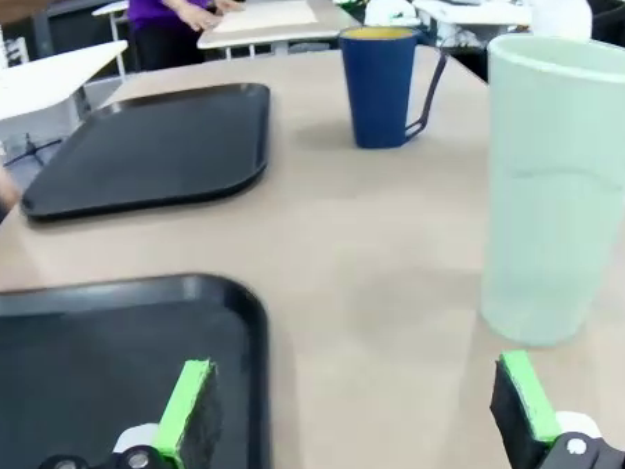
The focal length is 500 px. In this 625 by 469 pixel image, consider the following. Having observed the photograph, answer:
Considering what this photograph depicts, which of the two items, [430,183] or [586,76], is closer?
[586,76]

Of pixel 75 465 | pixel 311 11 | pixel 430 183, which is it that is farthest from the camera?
pixel 311 11

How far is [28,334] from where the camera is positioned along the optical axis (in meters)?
0.302

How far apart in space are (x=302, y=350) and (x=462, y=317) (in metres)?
0.098

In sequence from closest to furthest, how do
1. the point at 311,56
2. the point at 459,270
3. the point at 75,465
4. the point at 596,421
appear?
1. the point at 75,465
2. the point at 596,421
3. the point at 459,270
4. the point at 311,56

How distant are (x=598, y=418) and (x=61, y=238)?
0.426 metres

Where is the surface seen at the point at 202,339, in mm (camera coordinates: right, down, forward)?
(-66, 62, 290)

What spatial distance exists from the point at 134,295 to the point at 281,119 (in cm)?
34.1

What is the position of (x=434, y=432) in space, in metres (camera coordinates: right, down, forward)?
(0.058, 0.096, 0.223)

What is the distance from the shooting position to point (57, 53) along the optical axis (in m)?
4.275

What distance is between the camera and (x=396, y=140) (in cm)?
50.3

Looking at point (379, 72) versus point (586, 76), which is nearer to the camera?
point (586, 76)

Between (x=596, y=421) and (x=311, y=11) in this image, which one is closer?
(x=596, y=421)

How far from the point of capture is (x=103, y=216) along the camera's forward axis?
43.5 cm

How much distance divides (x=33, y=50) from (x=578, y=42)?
515.0 centimetres

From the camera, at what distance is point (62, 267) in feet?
1.219

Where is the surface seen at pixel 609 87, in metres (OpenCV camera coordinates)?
(0.119, -0.060, 0.172)

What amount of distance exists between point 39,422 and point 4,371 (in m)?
0.059

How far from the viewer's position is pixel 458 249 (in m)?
0.347

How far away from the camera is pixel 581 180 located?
0.655 feet

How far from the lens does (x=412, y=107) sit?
600 millimetres

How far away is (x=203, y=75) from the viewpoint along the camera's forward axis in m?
0.840

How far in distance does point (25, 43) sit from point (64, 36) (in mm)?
407
